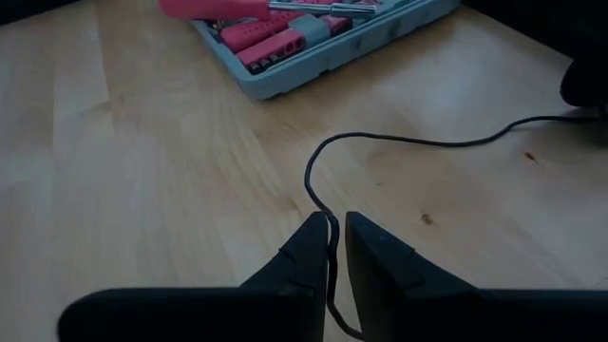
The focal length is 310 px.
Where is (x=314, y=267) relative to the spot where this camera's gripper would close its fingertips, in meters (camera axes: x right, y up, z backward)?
(-0.009, -0.002, 0.043)

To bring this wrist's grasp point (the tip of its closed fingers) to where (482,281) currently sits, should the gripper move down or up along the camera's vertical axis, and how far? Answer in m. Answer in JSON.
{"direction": "down", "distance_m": 0.029}

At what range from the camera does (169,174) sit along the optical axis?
0.19 metres

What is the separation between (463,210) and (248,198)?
0.372 ft

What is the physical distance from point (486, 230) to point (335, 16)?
186 mm

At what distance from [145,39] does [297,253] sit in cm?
30.7

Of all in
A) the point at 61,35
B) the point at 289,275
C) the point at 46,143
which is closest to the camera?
the point at 289,275

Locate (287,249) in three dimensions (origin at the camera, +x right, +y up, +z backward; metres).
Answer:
(-0.004, -0.019, -0.075)

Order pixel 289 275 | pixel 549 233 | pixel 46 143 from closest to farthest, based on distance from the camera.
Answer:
1. pixel 289 275
2. pixel 549 233
3. pixel 46 143

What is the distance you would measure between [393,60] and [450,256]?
0.15 metres

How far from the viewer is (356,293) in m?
0.09

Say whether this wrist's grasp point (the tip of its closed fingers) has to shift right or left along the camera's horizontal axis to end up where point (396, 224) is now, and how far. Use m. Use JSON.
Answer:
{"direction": "right", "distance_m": 0.035}

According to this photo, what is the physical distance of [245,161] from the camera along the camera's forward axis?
190 millimetres

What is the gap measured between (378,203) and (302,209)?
40mm

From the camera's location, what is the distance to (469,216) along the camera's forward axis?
15.3 centimetres

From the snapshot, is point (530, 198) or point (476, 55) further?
point (476, 55)

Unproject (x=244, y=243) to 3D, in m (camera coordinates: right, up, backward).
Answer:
(-0.031, -0.036, -0.158)

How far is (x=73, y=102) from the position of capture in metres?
0.25

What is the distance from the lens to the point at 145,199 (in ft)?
0.60

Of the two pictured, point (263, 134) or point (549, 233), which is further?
point (263, 134)

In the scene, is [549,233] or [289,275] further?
[549,233]

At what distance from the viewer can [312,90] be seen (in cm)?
22.2

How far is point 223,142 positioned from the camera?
0.20 meters

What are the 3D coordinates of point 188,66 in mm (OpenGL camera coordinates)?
(-99, 90, -259)

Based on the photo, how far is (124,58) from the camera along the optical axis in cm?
28.0

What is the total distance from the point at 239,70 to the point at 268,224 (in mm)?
107

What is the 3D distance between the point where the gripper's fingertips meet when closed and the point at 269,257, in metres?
0.06
